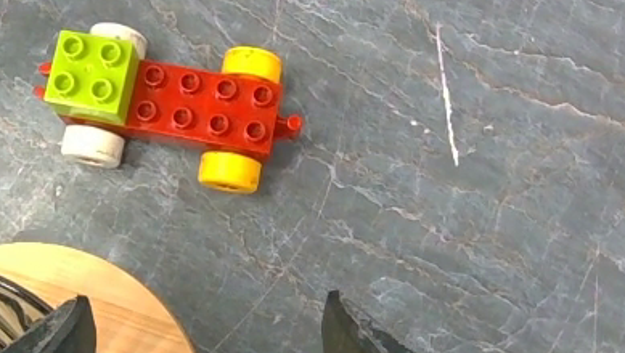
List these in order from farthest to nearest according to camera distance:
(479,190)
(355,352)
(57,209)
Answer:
(479,190) → (57,209) → (355,352)

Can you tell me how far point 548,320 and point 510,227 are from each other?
4.5 centimetres

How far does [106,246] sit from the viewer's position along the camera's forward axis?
0.31 m

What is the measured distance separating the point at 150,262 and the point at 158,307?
9.8 cm

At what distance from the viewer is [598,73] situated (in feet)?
1.16

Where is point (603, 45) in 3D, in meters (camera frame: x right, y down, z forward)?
(0.135, -0.061, 0.356)

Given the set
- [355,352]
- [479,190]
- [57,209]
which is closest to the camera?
[355,352]

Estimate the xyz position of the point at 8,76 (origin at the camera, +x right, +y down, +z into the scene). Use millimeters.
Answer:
(-148, -49, 325)

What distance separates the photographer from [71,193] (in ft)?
1.04

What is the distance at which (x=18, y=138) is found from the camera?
320 millimetres

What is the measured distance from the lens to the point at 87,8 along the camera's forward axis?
13.22 inches

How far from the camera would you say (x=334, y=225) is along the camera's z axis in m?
0.33

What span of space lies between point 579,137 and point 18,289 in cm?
26.5

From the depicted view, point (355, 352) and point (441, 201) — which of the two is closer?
point (355, 352)

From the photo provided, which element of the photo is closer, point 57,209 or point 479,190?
point 57,209

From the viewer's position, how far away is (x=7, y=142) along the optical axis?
0.32 m

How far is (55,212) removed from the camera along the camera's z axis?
31.4 cm

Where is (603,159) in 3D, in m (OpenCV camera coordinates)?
(0.133, -0.007, 0.345)

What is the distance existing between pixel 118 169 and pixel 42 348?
225 millimetres

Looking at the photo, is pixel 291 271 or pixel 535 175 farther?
pixel 535 175

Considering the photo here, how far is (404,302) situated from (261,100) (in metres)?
0.11

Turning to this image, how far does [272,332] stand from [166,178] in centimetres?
8.7

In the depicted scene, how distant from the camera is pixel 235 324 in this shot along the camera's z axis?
0.31 metres
